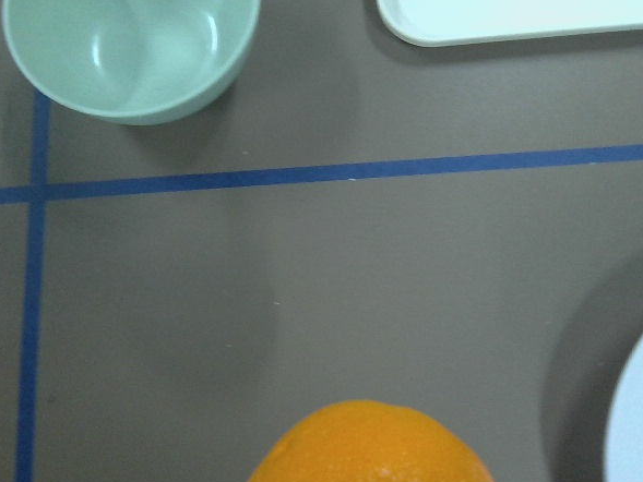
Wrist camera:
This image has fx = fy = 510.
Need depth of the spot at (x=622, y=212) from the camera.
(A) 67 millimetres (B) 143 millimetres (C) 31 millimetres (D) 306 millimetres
D
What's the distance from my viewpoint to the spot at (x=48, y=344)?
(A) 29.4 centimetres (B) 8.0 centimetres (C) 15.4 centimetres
A
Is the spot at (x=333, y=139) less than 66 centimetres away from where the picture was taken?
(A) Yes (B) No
A
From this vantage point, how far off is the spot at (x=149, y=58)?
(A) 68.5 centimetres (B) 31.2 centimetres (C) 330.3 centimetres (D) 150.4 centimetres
B
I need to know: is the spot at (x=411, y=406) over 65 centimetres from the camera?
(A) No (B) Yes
A
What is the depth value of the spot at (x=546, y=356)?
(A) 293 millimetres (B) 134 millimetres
A
